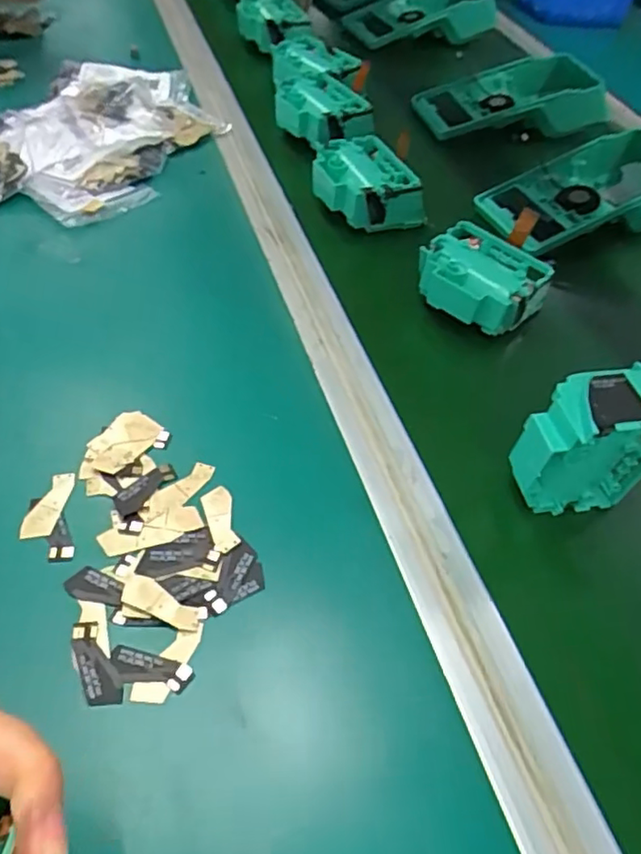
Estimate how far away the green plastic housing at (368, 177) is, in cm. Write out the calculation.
Edge pixels: (312, 183), (421, 184)
Physical span ≈ 8.5 cm
Span in the image = √((421 - 312)² + (184 - 183)²) = 109 px
Focal length ≈ 610 px
Distance = focal length · physical span / span in the image = 610 · 8.5 / 109 = 47.6 cm
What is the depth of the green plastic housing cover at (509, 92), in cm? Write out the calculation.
Edge pixels: (413, 109), (605, 92)
Physical span ≈ 18.5 cm
Span in the image = √((605 - 413)² + (109 - 92)²) = 193 px
Distance = focal length · physical span / span in the image = 610 · 18.5 / 193 = 58.5 cm
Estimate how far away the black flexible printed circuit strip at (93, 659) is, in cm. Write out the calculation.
Edge pixels: (81, 623), (108, 705)
Physical span ≈ 3.6 cm
Span in the image = √((108 - 81)² + (705 - 623)²) = 86 px
Distance = focal length · physical span / span in the image = 610 · 3.6 / 86 = 25.5 cm
